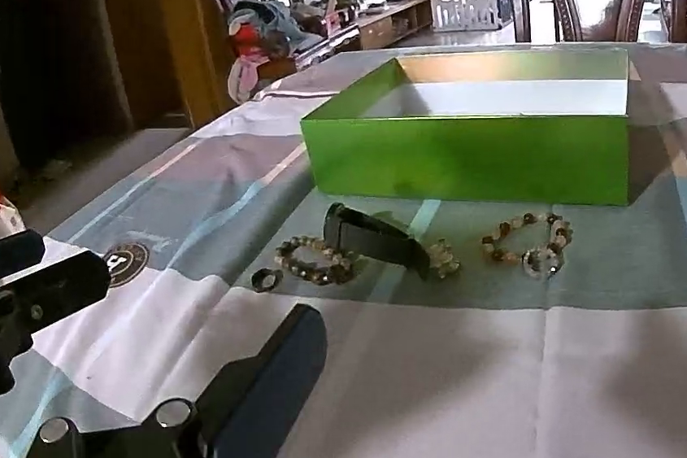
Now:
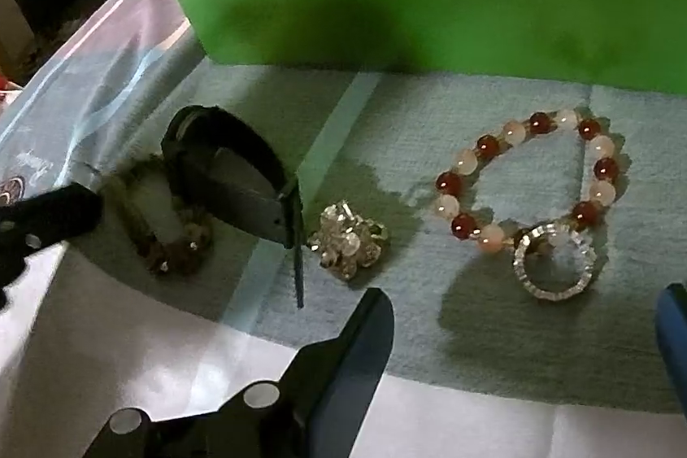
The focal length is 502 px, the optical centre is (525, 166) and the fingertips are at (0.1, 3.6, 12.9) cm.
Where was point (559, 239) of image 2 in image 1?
[541, 256]
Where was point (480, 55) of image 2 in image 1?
[494, 189]
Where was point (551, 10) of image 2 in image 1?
[526, 168]
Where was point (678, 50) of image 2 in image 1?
[592, 185]
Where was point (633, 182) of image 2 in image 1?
[574, 238]
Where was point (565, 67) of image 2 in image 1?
[536, 196]
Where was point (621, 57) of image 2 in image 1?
[564, 190]
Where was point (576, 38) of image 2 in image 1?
[540, 182]
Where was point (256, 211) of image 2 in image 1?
[394, 246]
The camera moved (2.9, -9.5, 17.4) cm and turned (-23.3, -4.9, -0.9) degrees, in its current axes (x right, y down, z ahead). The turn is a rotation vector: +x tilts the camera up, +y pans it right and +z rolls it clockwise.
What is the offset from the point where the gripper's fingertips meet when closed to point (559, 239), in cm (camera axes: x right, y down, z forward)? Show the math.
Match in image 1: (541, 256)
Lens distortion: small
With the camera's turn undone = (541, 256) rotated by (23.3, 4.9, 0.9) degrees = (585, 49)
Disparity in y = 49 - 239 = -190 px
Pixels from centre = 49 - 166 = -117 px
Depth = (focal length · move down - pixels from centre · move ahead) / disparity = (502 · (-9.5) - (-117) · 17.4) / (-190) = (-4769 - (-2035.8)) / (-190) = -2733.2 / (-190) = 14.4 cm
Right of the camera = (x - centre x) · depth / focal length = (559 - 525) · 14.4 / 502 = 1.0 cm
Down from the camera = (y - centre y) · depth / focal length = (239 - 166) · 14.4 / 502 = 2.1 cm
Offset = (right, down, depth) - fingertips = (1.0, 2.1, 14.4) - (0.1, 3.6, 12.9) = (0.9, -1.5, 1.5) cm
Between the fingers? no
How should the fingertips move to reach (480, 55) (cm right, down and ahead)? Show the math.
Match in image 1: (494, 189)
Lens distortion: small
With the camera's turn undone = (494, 189) rotated by (23.3, 4.9, 0.9) degrees = (538, -24)
Disparity in y = -24 - 55 = -79 px
Pixels from centre = -24 - 166 = -190 px
Depth = (focal length · move down - pixels from centre · move ahead) / disparity = (502 · (-9.5) - (-190) · 17.4) / (-79) = (-4769 - (-3306)) / (-79) = -1463 / (-79) = 18.5 cm
Right of the camera = (x - centre x) · depth / focal length = (480 - 525) · 18.5 / 502 = -1.7 cm
Down from the camera = (y - centre y) · depth / focal length = (55 - 166) · 18.5 / 502 = -4.1 cm
Offset = (right, down, depth) - fingertips = (-1.7, -4.1, 18.5) - (0.1, 3.6, 12.9) = (-1.8, -7.7, 5.6) cm
Between the fingers? no
